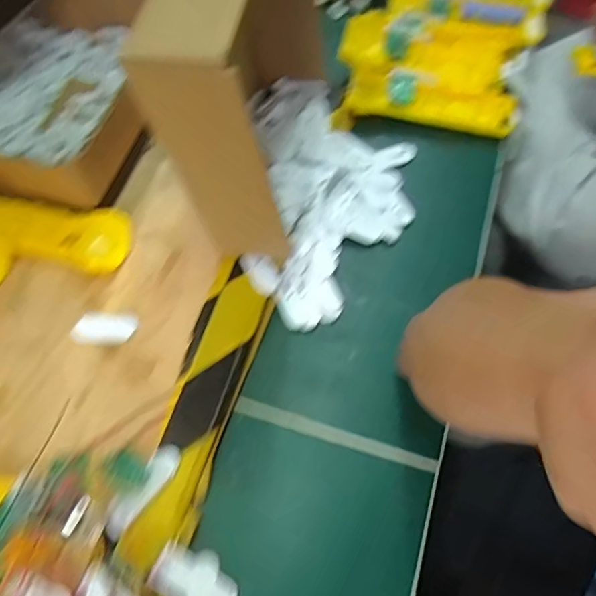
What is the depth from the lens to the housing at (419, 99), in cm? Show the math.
Edge pixels: (347, 87), (517, 114)
Real size parallel to the image plane ≈ 16.6 cm
Apparent size = √((517 − 347)² + (114 − 87)²) = 172 px
Focal length ≈ 510 px
Depth = focal length × real size ÷ apparent size = 510 × 16.6 ÷ 172 = 49.2 cm
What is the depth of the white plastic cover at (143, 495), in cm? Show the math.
Edge pixels: (178, 447), (106, 531)
Real size parallel to the image plane ≈ 7.6 cm
Apparent size = √((178 − 106)² + (531 − 447)²) = 111 px
Depth = focal length × real size ÷ apparent size = 510 × 7.6 ÷ 111 = 34.9 cm
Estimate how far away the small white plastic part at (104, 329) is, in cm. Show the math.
Edge pixels: (72, 327), (135, 330)
Real size parallel to the image plane ≈ 5.1 cm
Apparent size = √((135 − 72)² + (330 − 327)²) = 63 px
Depth = focal length × real size ÷ apparent size = 510 × 5.1 ÷ 63 = 41.3 cm
